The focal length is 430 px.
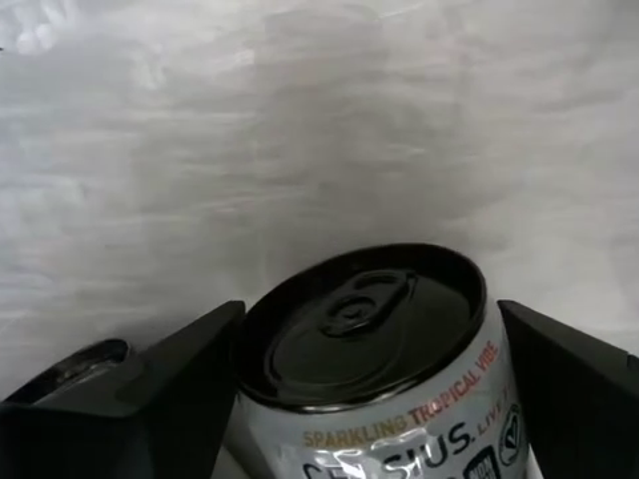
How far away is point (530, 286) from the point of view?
0.400ft

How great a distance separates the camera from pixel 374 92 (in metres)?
0.102

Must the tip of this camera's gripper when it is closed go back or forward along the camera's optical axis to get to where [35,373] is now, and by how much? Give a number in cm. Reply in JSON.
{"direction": "forward", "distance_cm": 2.1}

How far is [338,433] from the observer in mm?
68

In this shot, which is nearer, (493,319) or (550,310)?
(493,319)

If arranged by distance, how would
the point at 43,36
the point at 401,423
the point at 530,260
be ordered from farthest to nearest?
the point at 530,260 → the point at 43,36 → the point at 401,423

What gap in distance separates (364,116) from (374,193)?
2.0 cm

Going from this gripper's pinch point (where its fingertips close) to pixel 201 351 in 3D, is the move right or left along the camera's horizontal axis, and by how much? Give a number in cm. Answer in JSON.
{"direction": "left", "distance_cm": 3.2}

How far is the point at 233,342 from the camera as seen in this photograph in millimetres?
90

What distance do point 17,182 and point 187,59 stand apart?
0.054 m

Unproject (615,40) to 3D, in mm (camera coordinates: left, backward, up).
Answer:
(-68, -99, 46)

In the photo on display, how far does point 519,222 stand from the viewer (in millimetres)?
115

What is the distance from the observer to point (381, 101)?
10.3 centimetres

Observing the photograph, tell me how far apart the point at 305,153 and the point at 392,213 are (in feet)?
0.090

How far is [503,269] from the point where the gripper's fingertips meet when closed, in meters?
0.044

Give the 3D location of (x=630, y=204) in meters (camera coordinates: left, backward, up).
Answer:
(-0.083, -0.113, 0.009)

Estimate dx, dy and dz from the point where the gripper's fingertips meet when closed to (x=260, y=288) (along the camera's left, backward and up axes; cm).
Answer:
(2.7, -1.1, 0.7)

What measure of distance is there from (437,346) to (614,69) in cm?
8.1

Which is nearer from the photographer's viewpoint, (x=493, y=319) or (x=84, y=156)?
(x=493, y=319)

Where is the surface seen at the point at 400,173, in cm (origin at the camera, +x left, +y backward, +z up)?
(-2.0, -10.9, 1.7)

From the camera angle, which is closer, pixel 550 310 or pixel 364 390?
pixel 364 390

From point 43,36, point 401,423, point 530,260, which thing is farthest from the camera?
point 530,260

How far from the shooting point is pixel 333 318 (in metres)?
0.088

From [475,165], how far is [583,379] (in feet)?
0.189

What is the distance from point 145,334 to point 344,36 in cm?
9.7

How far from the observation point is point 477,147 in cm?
10.7

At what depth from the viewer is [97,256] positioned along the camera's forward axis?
0.116m
